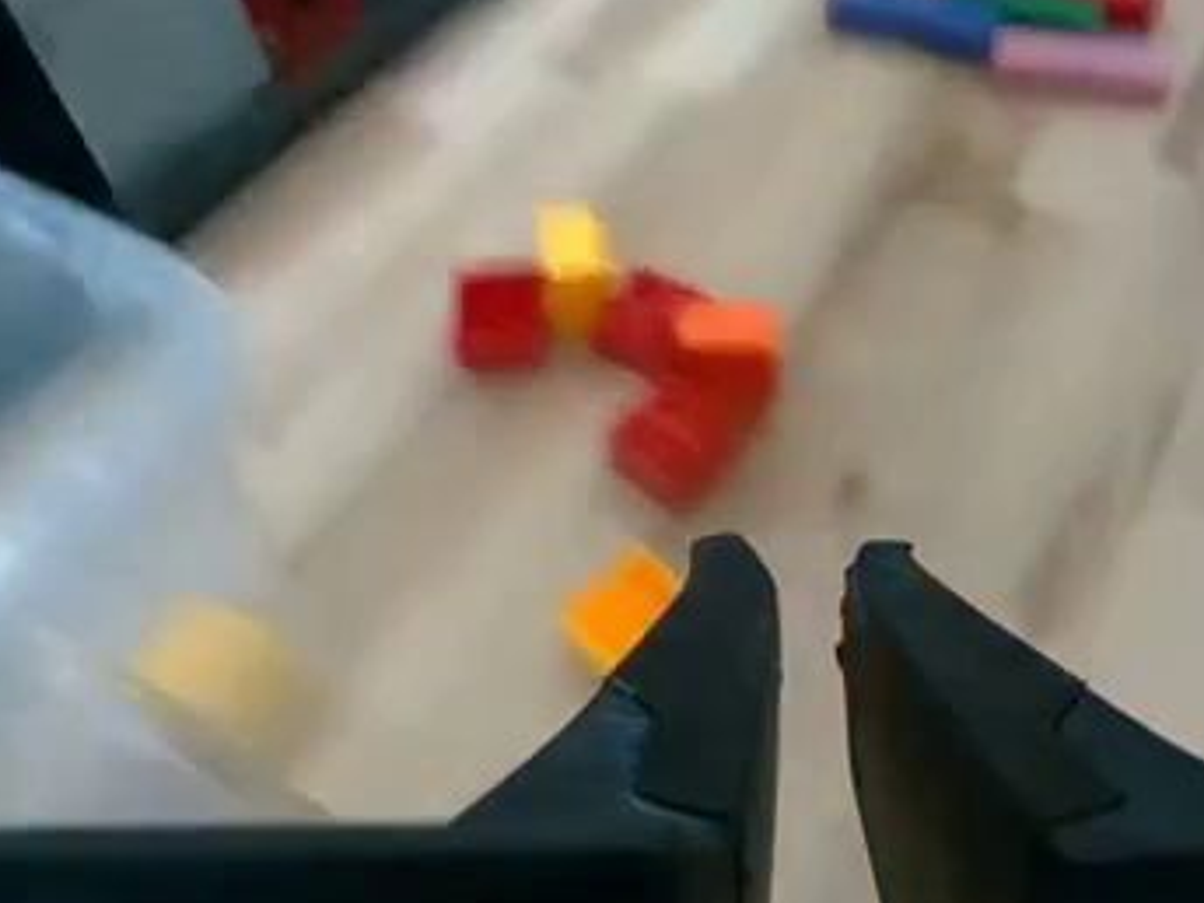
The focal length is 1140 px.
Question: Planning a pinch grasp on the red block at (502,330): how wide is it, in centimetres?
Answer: 3.1 cm

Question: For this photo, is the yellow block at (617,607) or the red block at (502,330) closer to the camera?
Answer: The yellow block

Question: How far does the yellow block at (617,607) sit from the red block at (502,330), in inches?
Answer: 4.5 in

